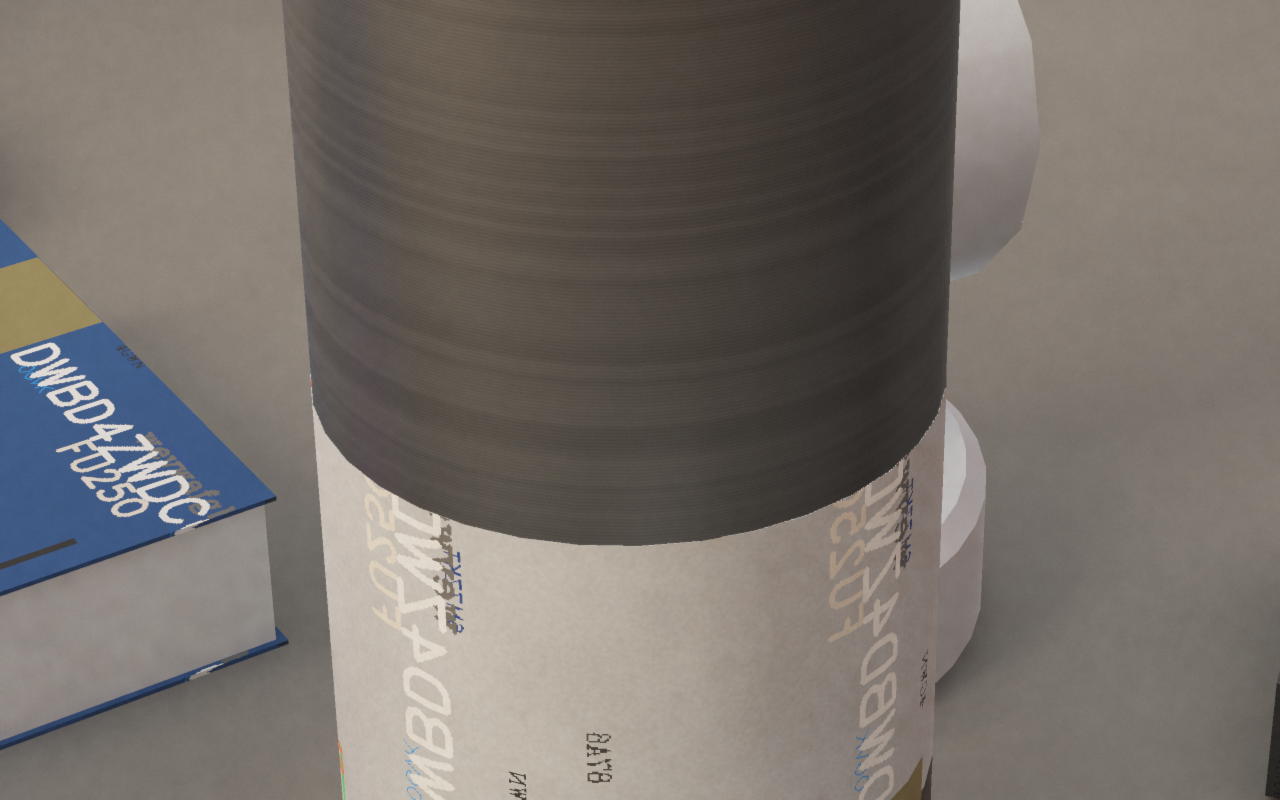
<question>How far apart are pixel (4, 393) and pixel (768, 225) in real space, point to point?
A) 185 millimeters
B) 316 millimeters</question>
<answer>B</answer>
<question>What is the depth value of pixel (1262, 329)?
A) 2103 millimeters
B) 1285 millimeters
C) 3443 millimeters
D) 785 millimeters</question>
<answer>D</answer>
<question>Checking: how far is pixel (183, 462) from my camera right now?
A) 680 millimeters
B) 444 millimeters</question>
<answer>A</answer>
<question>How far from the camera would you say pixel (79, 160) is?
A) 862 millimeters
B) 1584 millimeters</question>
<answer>A</answer>
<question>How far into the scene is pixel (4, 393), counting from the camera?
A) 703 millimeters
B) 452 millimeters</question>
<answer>A</answer>
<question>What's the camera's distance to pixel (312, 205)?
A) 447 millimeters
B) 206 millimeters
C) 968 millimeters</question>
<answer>A</answer>
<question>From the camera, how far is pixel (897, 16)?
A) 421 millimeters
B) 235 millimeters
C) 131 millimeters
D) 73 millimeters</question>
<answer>A</answer>
